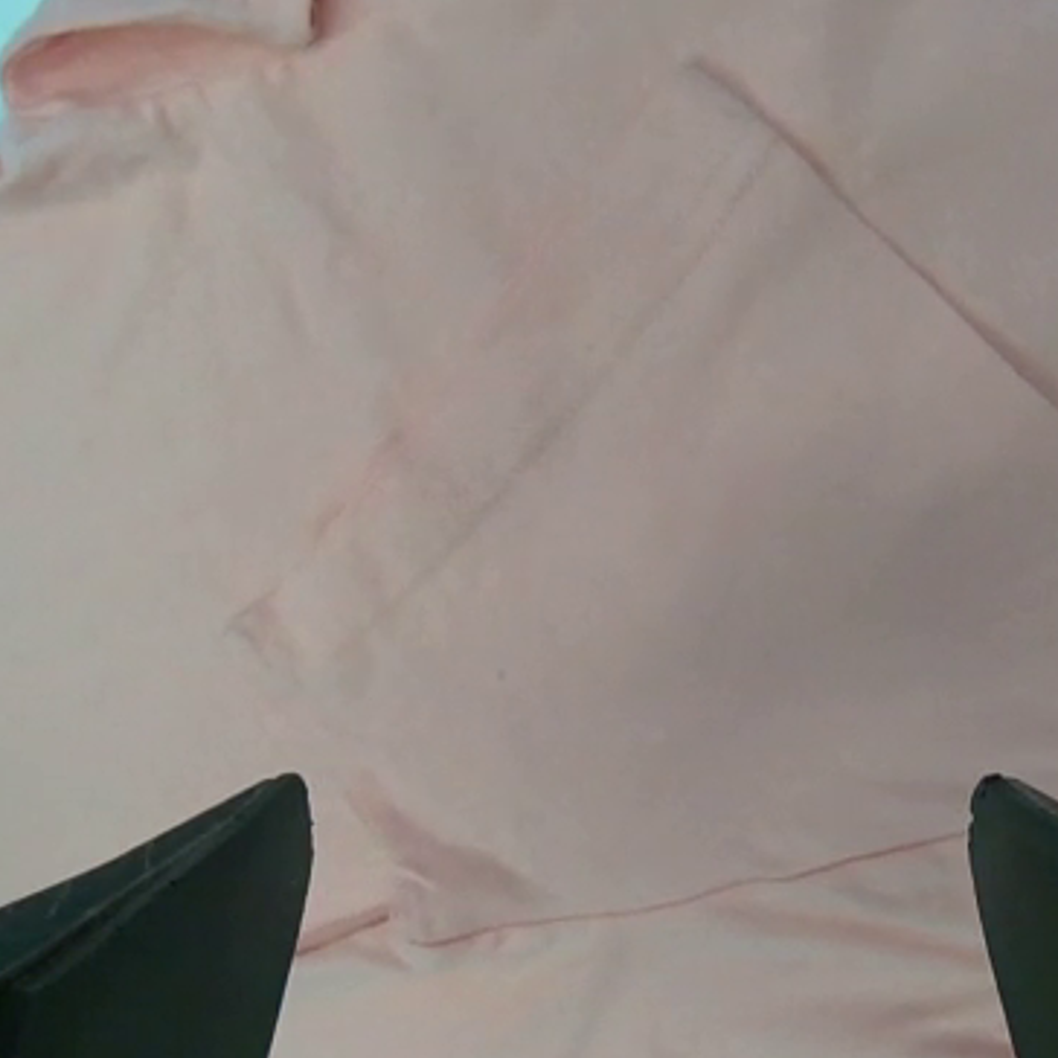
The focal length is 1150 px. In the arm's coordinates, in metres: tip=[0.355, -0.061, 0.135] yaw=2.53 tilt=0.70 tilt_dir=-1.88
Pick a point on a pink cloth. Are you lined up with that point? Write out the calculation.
Pink cloth: at (646, 417)
Spot straight below the gripper: (771, 631)
Offset right in the picture ≈ -0.029 m
Offset up in the picture ≈ 0.049 m
Picture right, in the arm's axes = (cos(yaw), sin(yaw)) = (cos(2.53), sin(2.53)) = (-0.819, 0.574)
Picture up, in the arm's axes = (-sin(yaw), cos(yaw)) = (-0.574, -0.819)
Move = offset right × picture right + offset up × picture up = -0.029 × (-0.819, 0.574) + 0.049 × (-0.574, -0.819) = (-0.004, -0.057) m
New position = tip + move = (0.355, -0.061) + (-0.004, -0.057) = (0.351, -0.118) m
Distance to move = √((-0.004)² + (-0.057)²) = 0.057 m
Lined up (within 0.02 m)? 0.057 ≥ 0.02, so no
